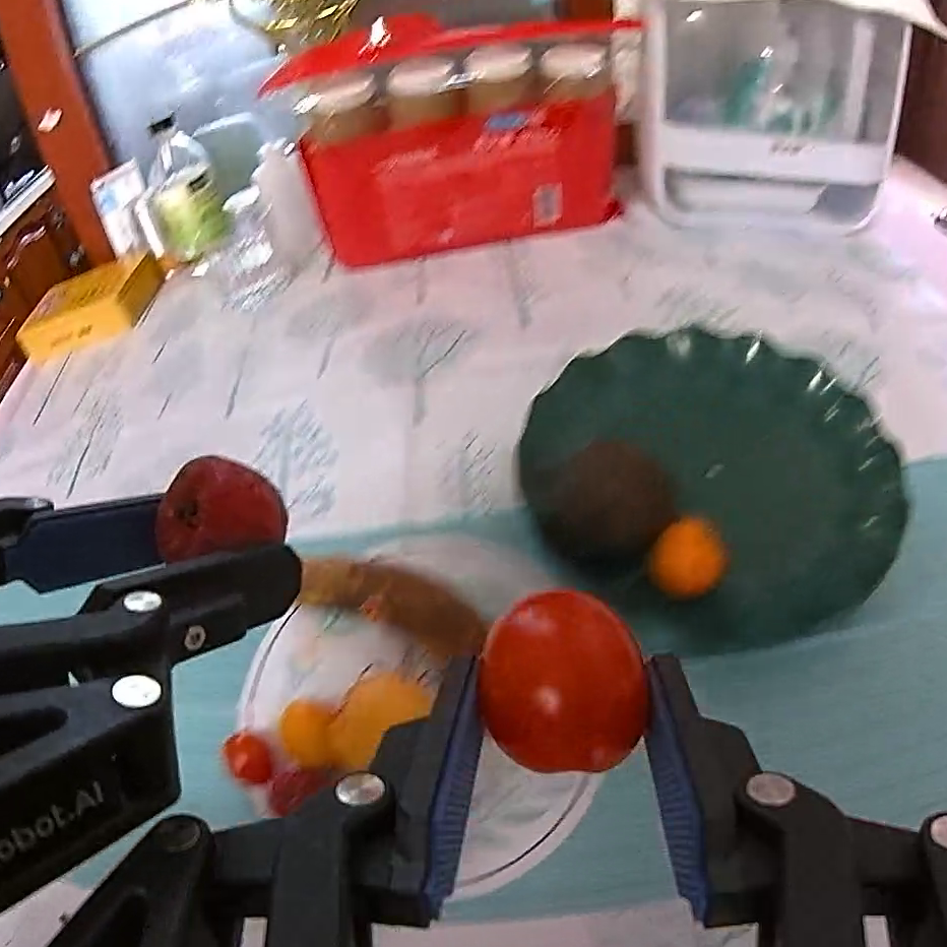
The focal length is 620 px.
For an observer opposite the camera and looking at it, does the dark red wrinkled fruit at [217, 504] appear to the right of the small orange fruit at [687, 555]?
yes

Which half of a mirrored copy of this photo contains the dark red wrinkled fruit at [217, 504], right or left?
right

A graduated filter darkens the photo progressively toward its top edge. Which of the dark red wrinkled fruit at [217, 504] or the red tomato at [562, 692] gets darkened more?
the dark red wrinkled fruit

If the wrist turned the camera toward the small orange fruit at [687, 555], would it be turning left or right?
right

